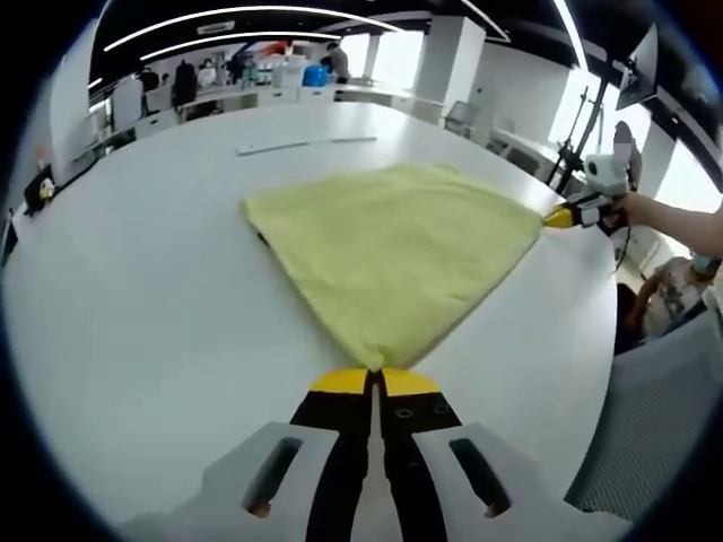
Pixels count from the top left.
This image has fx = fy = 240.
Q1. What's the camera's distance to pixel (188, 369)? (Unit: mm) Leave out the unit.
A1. 111

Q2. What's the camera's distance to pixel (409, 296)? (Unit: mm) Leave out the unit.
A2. 176

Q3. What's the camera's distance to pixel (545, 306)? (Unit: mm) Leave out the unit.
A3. 198

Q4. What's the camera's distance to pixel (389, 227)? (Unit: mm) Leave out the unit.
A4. 231

